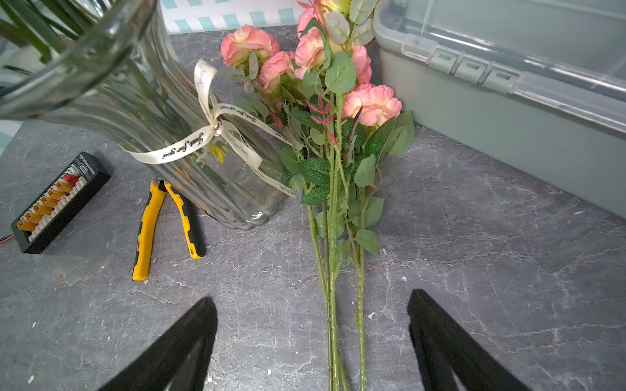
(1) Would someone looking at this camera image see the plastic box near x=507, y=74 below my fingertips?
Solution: No.
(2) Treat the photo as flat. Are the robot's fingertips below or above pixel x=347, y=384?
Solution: Above.
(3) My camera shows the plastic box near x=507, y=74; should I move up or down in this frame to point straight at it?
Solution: Up.
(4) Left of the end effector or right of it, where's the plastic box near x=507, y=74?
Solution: Right.
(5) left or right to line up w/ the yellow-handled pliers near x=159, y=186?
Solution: Left.
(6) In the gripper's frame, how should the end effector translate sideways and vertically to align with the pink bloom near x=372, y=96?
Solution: Right 2.5 inches; up 2.6 inches.
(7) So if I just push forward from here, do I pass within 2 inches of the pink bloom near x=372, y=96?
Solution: No.
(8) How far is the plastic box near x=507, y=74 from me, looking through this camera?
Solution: 5.9 inches.
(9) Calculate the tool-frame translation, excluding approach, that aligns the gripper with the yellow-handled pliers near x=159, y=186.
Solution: Left 8.3 inches; down 1.8 inches.
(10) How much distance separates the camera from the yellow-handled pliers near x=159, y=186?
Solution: 12.2 inches.
